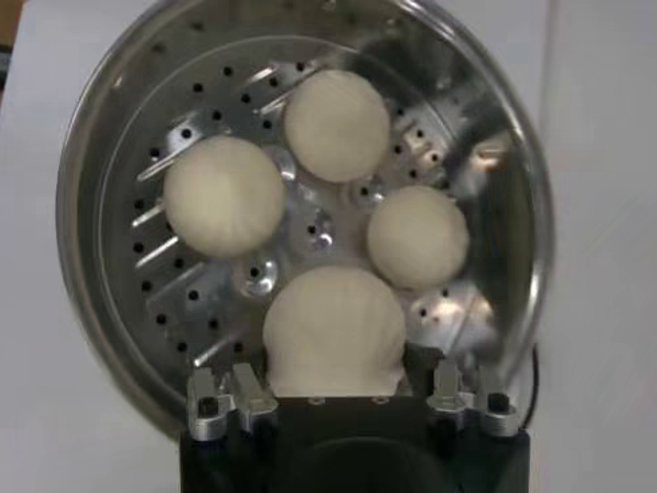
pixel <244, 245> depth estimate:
10.5 in
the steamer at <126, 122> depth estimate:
11.0 in
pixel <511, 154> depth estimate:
11.9 in
